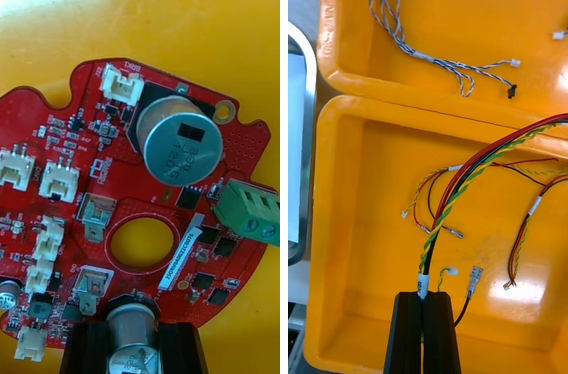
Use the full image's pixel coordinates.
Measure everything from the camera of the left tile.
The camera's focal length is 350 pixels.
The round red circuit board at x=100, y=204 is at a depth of 0.094 m.
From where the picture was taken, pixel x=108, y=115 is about 0.084 m away.
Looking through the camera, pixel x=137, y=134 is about 0.085 m away.
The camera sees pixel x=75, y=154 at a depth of 0.087 m.
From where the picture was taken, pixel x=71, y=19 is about 0.083 m away.
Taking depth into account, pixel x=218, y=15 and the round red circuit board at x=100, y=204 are 0.056 m apart.
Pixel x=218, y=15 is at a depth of 0.084 m.
